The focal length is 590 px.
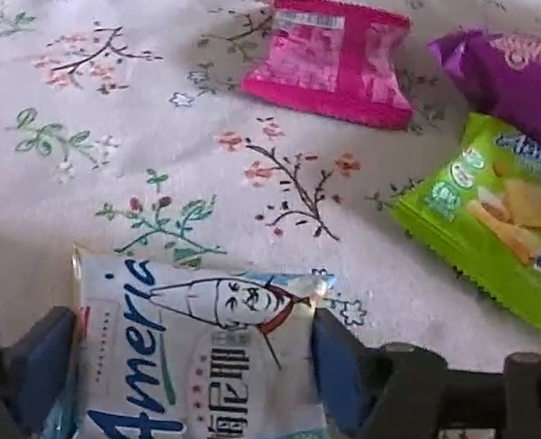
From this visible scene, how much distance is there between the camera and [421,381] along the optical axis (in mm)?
92

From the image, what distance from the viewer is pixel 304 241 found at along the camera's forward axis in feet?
0.640

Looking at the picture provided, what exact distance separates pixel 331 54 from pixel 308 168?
0.059 metres

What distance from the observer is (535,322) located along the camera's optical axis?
0.181 metres

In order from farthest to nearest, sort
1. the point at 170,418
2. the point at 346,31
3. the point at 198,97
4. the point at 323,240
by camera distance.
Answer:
the point at 346,31
the point at 198,97
the point at 323,240
the point at 170,418

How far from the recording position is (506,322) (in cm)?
18.5

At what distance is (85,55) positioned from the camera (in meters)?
0.246

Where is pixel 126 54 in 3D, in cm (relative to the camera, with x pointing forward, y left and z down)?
(25.0, 6.4, -7.4)

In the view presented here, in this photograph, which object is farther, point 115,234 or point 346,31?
point 346,31

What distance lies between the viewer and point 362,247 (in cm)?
19.7

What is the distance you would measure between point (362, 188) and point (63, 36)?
15.3 cm

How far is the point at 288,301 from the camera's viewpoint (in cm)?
14.7

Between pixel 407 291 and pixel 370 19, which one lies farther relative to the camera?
pixel 370 19

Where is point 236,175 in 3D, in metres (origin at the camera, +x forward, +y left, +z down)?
(0.209, 0.012, -0.016)

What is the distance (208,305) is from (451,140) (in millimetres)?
142

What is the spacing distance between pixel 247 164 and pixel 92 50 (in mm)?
97

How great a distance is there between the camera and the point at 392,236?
0.662 ft

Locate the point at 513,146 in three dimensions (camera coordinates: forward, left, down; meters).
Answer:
(0.222, -0.098, -0.028)

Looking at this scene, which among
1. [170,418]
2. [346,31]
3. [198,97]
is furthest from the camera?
[346,31]

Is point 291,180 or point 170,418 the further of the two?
point 291,180

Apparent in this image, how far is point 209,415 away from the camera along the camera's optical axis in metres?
0.133

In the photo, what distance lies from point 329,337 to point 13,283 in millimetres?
99

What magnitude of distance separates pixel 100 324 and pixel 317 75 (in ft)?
0.461
